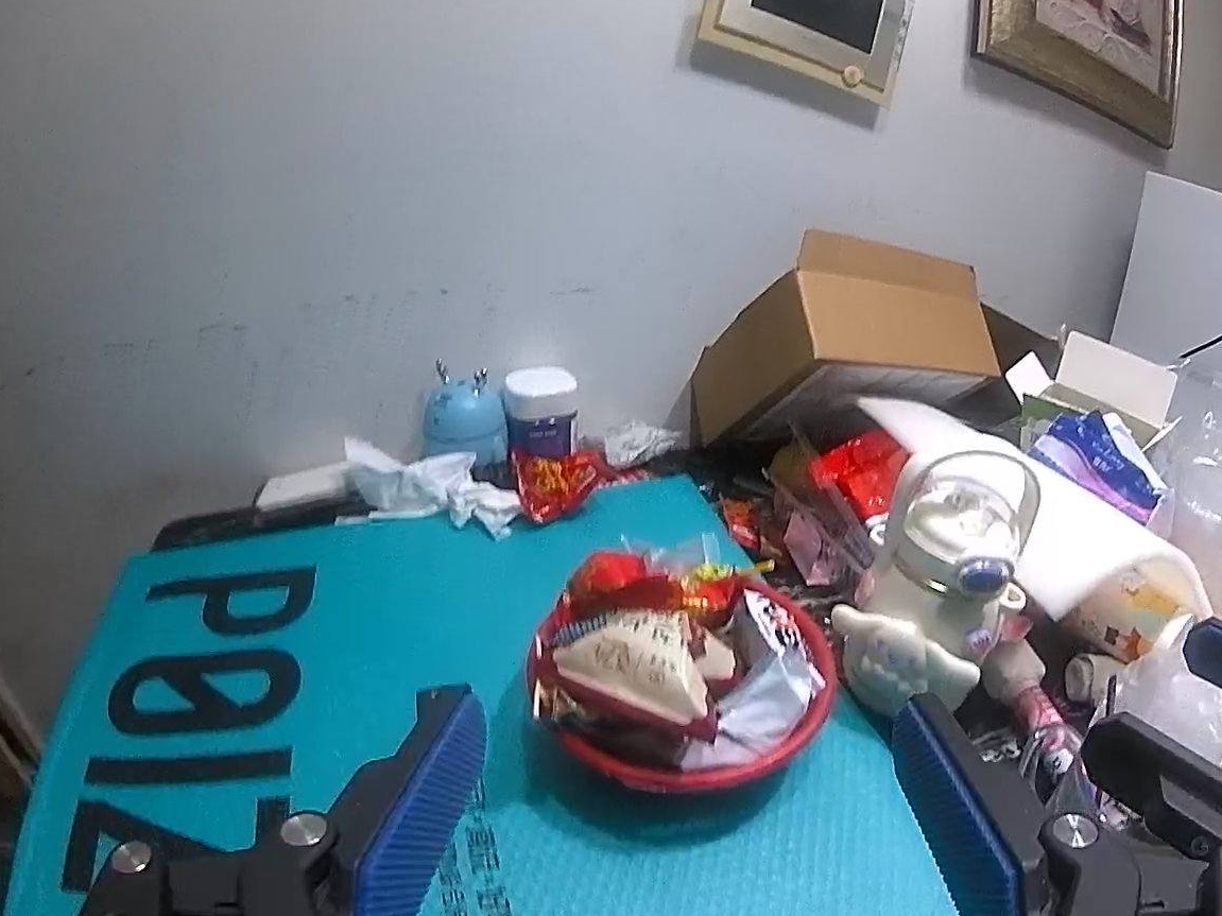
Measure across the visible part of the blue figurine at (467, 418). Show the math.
Physical span ~ 7.7 cm
Edge pixels: (461, 451), (478, 371)
Span in the image = sqrt((478 - 461)**2 + (451 - 371)**2) = 82 px
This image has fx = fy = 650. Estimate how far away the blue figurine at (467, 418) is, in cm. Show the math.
Depth = focal length * physical span / span in the image = 650 * 7.7 / 82 = 61.0 cm
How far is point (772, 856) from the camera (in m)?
0.329
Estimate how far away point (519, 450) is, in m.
0.620
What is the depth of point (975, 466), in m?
0.400
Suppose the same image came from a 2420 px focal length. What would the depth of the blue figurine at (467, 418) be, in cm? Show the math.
Depth = focal length * physical span / span in the image = 2420 * 7.7 / 82 = 227.2 cm
